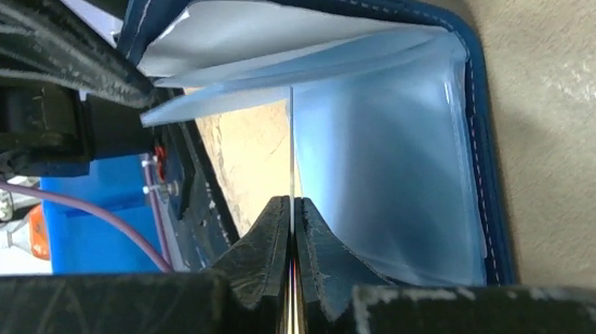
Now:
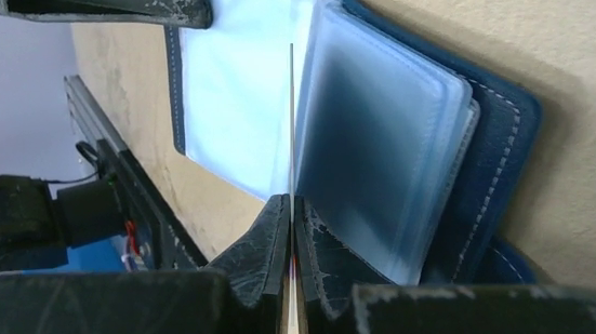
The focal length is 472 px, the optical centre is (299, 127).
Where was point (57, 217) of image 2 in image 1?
[84, 128]
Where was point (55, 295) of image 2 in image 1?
on the gripper
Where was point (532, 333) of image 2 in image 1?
on the gripper
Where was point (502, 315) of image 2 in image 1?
on the gripper
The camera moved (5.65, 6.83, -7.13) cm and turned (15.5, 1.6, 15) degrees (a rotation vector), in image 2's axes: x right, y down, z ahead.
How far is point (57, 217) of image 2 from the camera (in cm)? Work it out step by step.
Same point in image 1: (84, 128)
Lens distortion: small
Without the rotation = (84, 128) rotated by (-15.5, -1.6, -15) degrees = (81, 321)
Parallax in y = 321 - 217 = 104 px
Pixels from centre = 321 - 127 = 194 px
Depth = (focal length * move down - pixels from centre * move ahead) / parallax = (472 * 6.83 - 194 * (-7.13)) / 104 = (3223.76 - (-1383.22)) / 104 = 4606.98 / 104 = 44.3 cm
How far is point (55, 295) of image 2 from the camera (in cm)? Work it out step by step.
Same point in image 1: it moves with the camera, so can't triangulate
Depth ~ 3.2 cm
